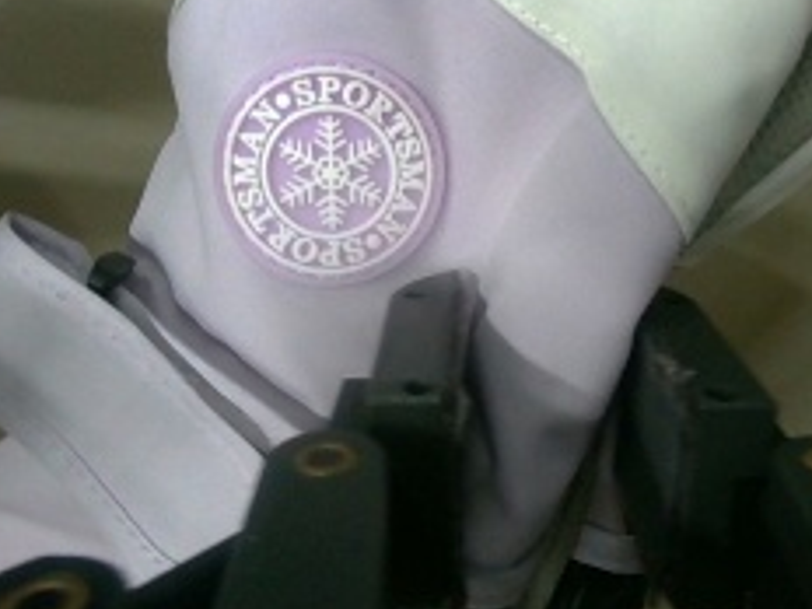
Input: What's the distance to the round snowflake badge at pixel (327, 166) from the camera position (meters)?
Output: Maybe 0.088 meters.
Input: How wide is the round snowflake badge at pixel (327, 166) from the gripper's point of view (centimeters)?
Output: Maybe 2.5 centimeters.
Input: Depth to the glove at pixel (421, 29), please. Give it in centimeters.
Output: Close to 8.5 centimeters.
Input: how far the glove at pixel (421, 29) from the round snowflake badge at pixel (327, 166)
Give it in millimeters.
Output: 19 millimeters
